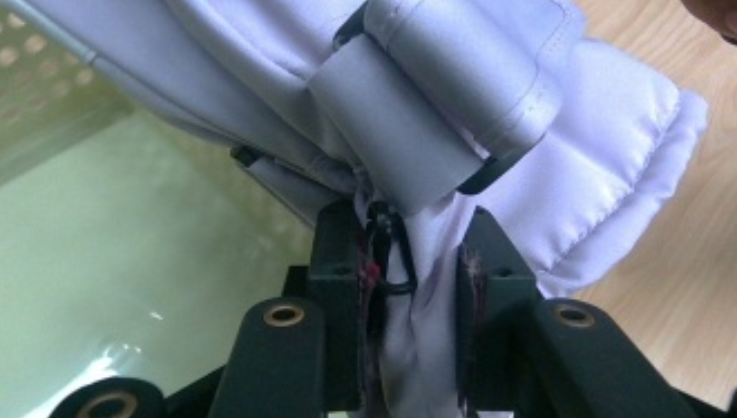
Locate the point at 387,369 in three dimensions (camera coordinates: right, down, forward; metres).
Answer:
(0.004, 0.030, 0.090)

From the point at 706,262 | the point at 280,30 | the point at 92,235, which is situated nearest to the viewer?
the point at 280,30

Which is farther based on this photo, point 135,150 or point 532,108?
point 135,150

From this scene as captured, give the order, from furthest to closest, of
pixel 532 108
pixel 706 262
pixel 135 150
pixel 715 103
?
pixel 715 103 > pixel 706 262 > pixel 135 150 > pixel 532 108

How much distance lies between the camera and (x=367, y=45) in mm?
81

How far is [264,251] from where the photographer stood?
0.874ft

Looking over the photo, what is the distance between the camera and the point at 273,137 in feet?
0.35

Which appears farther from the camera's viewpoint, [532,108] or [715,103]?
[715,103]

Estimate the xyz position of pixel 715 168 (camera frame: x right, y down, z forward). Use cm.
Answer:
(25.3, -2.9, 35.9)

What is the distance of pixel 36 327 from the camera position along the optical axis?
227mm

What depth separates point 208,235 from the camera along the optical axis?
0.27 meters

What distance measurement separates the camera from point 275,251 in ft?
0.88

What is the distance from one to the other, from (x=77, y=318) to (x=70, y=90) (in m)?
0.14

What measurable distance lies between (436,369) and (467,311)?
0.01 meters

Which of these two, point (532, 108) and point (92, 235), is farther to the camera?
point (92, 235)

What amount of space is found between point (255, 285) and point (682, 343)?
0.811 ft

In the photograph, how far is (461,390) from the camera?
0.09 m

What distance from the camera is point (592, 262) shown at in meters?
0.12

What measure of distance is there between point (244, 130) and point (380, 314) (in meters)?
0.05

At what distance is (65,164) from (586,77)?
271 mm

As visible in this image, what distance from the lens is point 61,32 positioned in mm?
107

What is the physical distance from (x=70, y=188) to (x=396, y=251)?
0.25 m

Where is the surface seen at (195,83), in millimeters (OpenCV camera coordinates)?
(-38, -28, 107)
